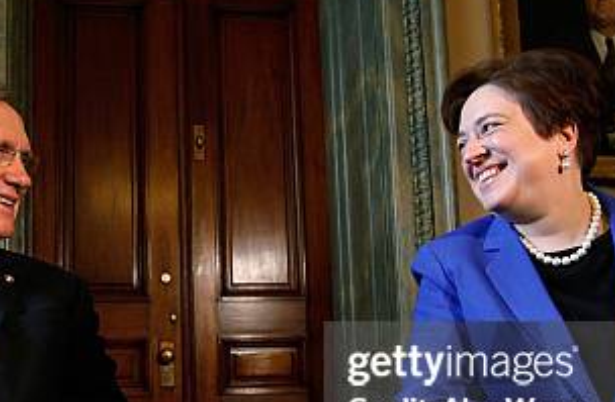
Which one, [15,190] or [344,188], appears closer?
[15,190]

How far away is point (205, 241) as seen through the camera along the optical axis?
3.61 m

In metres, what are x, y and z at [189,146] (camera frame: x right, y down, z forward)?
(-0.49, -0.23, 3.67)

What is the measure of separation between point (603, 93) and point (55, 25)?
246 cm

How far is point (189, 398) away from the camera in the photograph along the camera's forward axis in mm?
3491

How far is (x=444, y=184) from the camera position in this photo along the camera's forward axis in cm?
298

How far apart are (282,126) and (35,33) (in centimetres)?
109

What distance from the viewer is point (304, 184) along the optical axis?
3.76 metres

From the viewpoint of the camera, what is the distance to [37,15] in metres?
3.59

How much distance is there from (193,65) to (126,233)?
0.77 metres

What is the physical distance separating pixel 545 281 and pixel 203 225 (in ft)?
7.11

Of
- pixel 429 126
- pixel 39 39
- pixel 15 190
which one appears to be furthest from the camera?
pixel 39 39

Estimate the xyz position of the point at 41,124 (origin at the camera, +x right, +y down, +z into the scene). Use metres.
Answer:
(-1.07, -0.31, 3.52)

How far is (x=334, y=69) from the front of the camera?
3693mm

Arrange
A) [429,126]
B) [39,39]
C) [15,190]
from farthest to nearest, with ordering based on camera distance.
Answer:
[39,39] > [429,126] > [15,190]

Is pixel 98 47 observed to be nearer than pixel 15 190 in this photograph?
No

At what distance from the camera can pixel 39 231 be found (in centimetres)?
342

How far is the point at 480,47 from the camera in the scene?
323 centimetres

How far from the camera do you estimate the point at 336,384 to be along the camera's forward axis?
11.9ft

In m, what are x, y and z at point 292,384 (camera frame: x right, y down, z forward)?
(-0.06, 0.75, 3.61)

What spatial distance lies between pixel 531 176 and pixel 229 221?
2131 millimetres

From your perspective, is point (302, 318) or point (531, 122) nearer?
point (531, 122)

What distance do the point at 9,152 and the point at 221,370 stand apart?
203 cm
